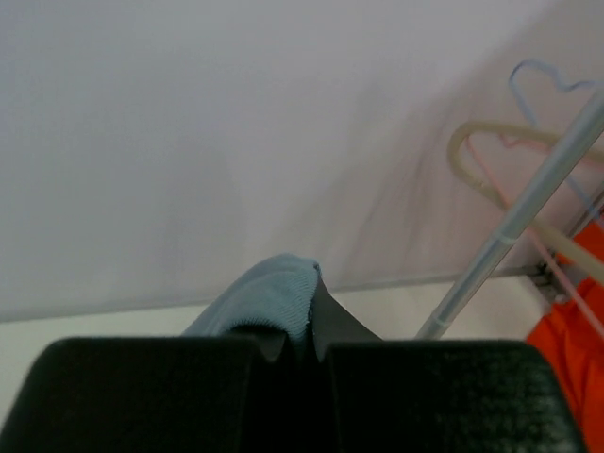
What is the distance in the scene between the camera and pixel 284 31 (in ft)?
1.36

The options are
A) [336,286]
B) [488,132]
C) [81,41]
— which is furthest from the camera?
[336,286]

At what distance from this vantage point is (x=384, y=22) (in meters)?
0.43

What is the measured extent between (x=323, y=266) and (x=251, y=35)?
1.380 feet

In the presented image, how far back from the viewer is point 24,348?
57.8 centimetres

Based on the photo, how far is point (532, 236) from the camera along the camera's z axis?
31.31 inches

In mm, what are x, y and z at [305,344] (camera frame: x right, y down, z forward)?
(0, 25, 78)

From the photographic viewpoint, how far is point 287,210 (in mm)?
591

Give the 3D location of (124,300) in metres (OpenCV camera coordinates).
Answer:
(-0.319, 0.125, 0.645)

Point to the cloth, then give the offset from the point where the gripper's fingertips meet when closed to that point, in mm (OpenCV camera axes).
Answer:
(274, 293), offset (-7, 1, -44)

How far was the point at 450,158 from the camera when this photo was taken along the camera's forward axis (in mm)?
592

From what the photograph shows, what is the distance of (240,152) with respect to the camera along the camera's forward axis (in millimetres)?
502

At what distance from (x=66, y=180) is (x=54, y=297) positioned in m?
0.24

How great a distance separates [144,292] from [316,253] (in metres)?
0.31

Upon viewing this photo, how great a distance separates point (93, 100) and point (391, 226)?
0.49 meters

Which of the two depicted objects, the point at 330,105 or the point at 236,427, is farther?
the point at 330,105

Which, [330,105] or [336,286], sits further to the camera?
[336,286]

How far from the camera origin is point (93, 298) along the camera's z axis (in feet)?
2.05
